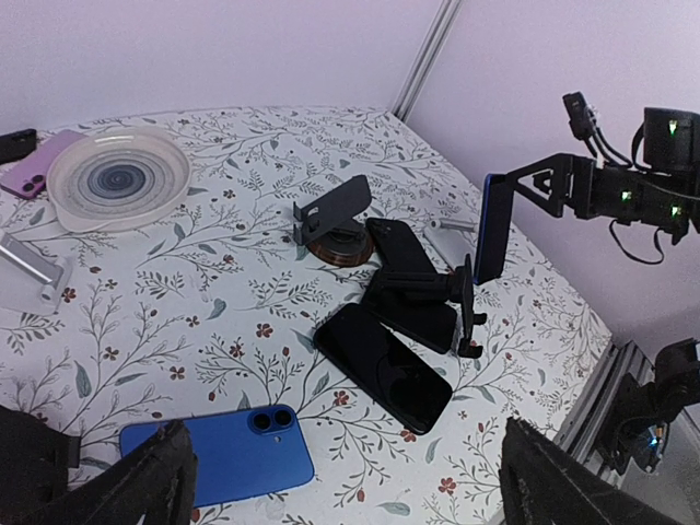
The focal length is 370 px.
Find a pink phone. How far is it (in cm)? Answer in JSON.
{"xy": [25, 181], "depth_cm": 33.6}
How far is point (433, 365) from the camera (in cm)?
38.2
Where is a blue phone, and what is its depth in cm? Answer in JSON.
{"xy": [252, 453], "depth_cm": 25.6}
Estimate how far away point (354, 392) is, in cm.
33.2
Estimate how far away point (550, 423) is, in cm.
37.5
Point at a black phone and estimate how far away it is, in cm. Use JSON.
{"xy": [356, 343], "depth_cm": 36.0}
